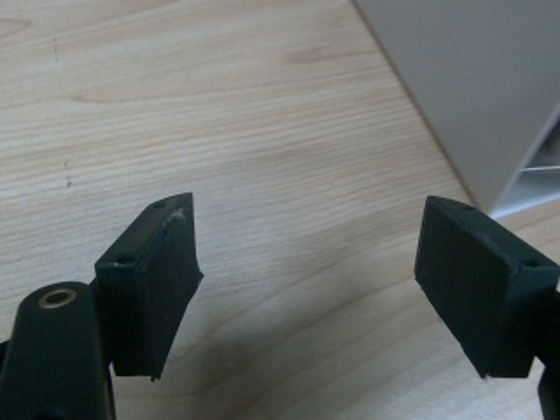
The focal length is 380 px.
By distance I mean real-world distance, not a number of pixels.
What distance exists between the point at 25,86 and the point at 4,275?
8.1 centimetres

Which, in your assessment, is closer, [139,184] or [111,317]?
[111,317]

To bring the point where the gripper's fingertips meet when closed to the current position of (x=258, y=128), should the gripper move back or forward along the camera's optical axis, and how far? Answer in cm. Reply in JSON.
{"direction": "forward", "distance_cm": 3.6}

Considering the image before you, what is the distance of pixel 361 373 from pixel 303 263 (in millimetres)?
37

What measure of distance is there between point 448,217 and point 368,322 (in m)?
0.047

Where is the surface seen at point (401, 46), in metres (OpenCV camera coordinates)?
(0.049, -0.066, 0.154)

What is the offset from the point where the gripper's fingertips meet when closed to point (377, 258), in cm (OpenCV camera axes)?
(2.4, 1.0, 1.5)

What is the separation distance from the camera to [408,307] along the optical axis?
0.121 meters

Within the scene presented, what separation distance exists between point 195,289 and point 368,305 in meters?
0.055

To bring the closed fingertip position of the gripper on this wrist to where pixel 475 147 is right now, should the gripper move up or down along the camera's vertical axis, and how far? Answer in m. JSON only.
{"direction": "up", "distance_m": 0.027}

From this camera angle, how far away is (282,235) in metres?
0.130

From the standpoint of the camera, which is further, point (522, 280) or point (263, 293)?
point (263, 293)

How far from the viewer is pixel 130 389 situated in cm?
10.8

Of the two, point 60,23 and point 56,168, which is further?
point 60,23

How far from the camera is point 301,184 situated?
0.139 meters

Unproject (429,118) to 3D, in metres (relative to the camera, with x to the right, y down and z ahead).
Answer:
(0.058, -0.036, 0.149)

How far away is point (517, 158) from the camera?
113mm

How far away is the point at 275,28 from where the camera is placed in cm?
17.2

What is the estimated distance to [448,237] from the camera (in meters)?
0.087

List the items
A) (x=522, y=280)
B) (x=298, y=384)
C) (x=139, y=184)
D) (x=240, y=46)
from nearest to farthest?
(x=522, y=280) → (x=298, y=384) → (x=139, y=184) → (x=240, y=46)

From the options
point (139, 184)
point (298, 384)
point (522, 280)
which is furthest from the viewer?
point (139, 184)

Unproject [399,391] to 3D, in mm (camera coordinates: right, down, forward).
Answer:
(35, 53, 111)

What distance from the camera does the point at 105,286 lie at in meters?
0.068

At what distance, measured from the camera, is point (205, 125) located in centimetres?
14.8

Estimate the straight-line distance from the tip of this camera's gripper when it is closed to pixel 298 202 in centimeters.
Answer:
2.5

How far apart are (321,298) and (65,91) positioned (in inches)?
5.13

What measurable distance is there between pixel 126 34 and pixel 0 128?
0.066m
